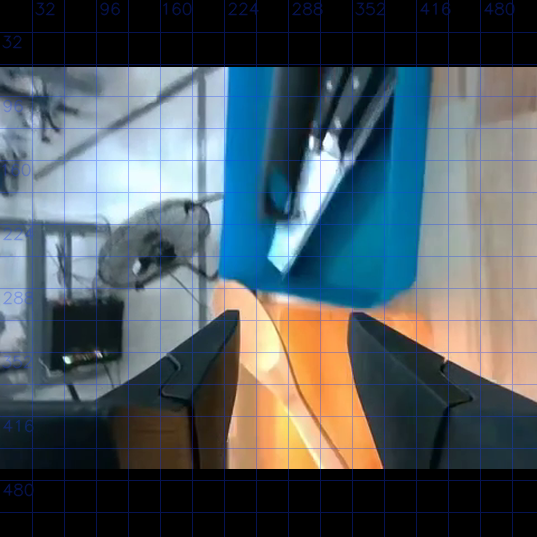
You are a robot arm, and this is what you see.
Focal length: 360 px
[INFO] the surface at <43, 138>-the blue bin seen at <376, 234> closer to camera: the blue bin seen at <376, 234>
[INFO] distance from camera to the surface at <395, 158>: 25 centimeters
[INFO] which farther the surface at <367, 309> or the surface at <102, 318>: the surface at <102, 318>
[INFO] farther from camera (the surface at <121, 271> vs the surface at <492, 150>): the surface at <121, 271>
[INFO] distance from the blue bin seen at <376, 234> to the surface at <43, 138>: 478 centimeters
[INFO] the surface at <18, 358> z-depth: 267 centimeters
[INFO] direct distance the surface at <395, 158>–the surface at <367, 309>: 11 centimeters
